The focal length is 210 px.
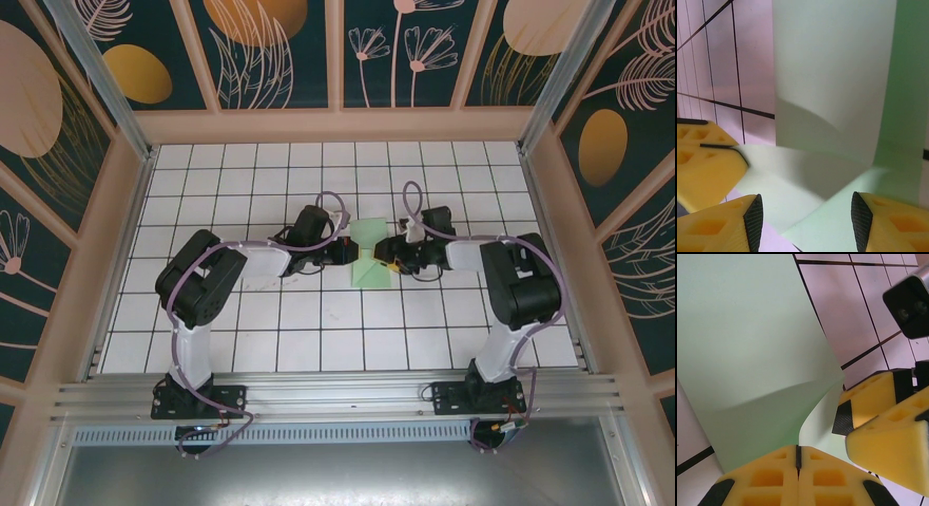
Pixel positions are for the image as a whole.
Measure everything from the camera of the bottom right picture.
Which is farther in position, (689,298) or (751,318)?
(751,318)

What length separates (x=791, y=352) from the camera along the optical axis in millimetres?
153

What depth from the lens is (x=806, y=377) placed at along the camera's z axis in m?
0.159

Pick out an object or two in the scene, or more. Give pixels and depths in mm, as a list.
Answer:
- sheet (734,333): 124 mm

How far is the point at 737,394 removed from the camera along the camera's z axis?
118mm

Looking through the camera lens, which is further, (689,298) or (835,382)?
(835,382)

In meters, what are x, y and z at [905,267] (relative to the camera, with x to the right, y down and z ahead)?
(0.185, -0.204, 0.381)

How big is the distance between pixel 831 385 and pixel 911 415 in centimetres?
8.6

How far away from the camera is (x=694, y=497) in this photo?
9.5 centimetres

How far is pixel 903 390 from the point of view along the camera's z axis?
0.533 ft

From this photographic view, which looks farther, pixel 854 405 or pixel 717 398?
pixel 854 405

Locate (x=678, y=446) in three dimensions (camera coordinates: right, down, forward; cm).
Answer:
(-5.8, 3.1, 9.4)

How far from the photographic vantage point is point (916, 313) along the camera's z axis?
142 millimetres

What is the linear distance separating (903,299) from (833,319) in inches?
2.60

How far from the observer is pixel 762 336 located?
0.138 metres

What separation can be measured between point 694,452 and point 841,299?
189 mm

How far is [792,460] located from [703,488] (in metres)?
0.055

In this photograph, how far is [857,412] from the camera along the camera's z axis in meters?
0.157
